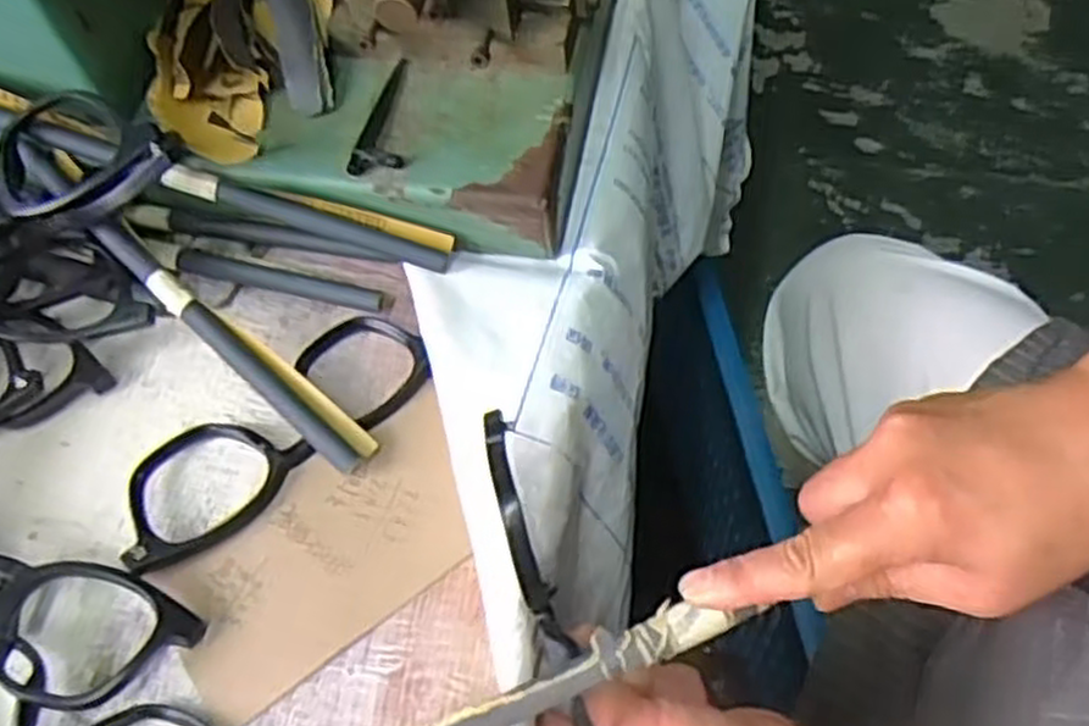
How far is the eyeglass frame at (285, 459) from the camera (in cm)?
36.8
